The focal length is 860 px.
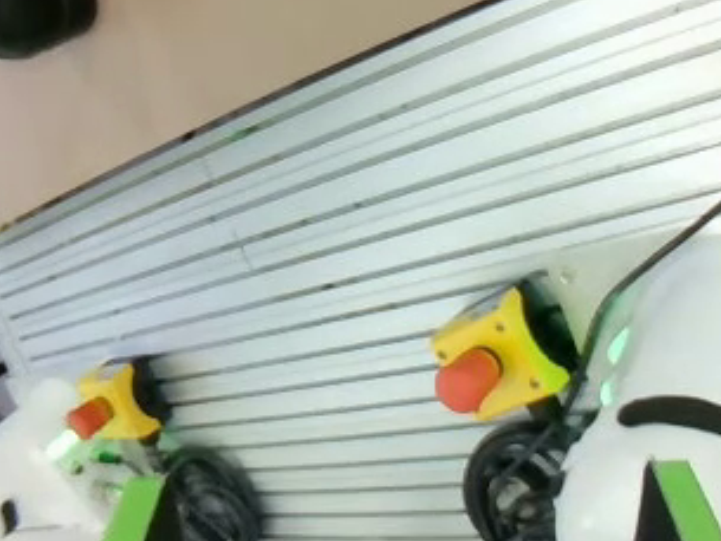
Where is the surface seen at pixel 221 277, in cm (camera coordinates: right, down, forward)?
(-13.3, 0.7, 81.4)

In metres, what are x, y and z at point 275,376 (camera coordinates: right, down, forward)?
(-0.083, 0.104, 0.833)

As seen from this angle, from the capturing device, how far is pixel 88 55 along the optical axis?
23.23 inches

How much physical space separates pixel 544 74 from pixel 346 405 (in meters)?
0.376

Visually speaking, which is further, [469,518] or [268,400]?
[268,400]

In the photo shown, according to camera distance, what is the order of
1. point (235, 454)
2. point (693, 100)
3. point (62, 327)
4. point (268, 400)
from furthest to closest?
point (62, 327) → point (235, 454) → point (268, 400) → point (693, 100)

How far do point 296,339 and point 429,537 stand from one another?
236 millimetres

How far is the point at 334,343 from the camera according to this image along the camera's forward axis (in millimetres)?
769

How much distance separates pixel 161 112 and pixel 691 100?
0.353 m

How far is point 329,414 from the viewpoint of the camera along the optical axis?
81.4 centimetres

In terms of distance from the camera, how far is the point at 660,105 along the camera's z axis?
52.6 centimetres

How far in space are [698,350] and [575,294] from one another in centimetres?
17.8

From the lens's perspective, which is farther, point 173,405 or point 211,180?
point 173,405

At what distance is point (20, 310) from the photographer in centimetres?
104.4

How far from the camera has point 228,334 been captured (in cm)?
84.3

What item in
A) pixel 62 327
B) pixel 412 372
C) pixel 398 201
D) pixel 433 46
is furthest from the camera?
pixel 62 327

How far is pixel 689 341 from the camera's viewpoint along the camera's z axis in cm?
44.5

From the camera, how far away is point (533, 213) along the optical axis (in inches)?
24.07

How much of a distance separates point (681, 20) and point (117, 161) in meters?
0.409

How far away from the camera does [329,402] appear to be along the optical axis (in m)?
0.808

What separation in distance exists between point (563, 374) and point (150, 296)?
1.533ft

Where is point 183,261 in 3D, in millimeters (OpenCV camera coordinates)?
(-175, -9, 835)
